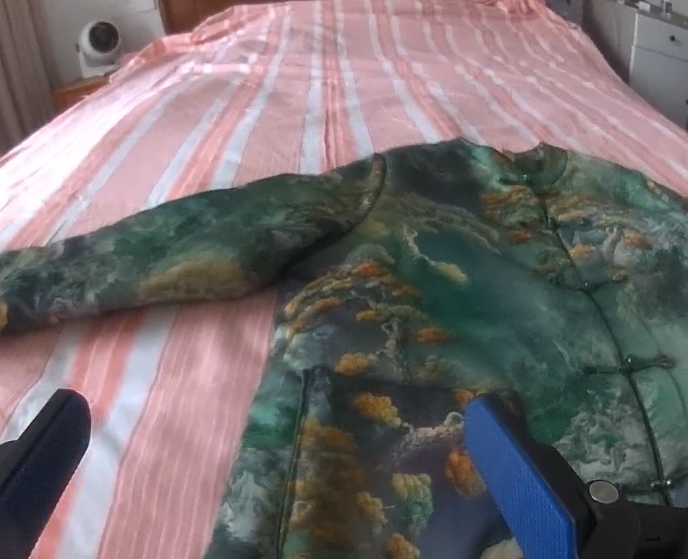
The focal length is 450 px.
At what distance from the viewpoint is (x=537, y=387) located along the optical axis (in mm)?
276

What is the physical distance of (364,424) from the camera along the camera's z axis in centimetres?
25.3

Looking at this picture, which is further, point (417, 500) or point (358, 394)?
point (358, 394)

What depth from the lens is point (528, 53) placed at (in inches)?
49.69

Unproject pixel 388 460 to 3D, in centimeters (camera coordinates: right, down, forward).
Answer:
(2.8, 10.2, 23.8)

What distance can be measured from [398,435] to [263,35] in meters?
1.424

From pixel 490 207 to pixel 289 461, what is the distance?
351 millimetres

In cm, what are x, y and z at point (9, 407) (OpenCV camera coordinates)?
(-26.6, 10.7, 27.6)

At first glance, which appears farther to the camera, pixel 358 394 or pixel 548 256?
pixel 548 256

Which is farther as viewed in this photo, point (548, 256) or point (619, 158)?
point (619, 158)

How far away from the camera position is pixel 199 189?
53.6 cm

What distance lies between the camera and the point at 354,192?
0.458 m

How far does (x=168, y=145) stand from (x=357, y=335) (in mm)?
521

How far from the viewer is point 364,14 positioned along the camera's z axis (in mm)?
1359

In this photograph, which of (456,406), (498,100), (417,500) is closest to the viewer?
(417,500)

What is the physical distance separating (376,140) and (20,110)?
1.719 meters

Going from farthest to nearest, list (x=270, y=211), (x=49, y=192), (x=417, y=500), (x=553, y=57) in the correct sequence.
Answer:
(x=553, y=57), (x=49, y=192), (x=270, y=211), (x=417, y=500)

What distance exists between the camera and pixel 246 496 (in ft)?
0.706

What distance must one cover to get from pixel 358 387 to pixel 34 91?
2058 mm

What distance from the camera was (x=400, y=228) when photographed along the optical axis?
1.349 feet

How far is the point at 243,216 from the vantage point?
0.424 meters

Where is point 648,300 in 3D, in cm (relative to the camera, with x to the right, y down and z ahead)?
(27.6, 1.9, 33.3)

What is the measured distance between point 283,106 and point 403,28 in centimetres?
78.7
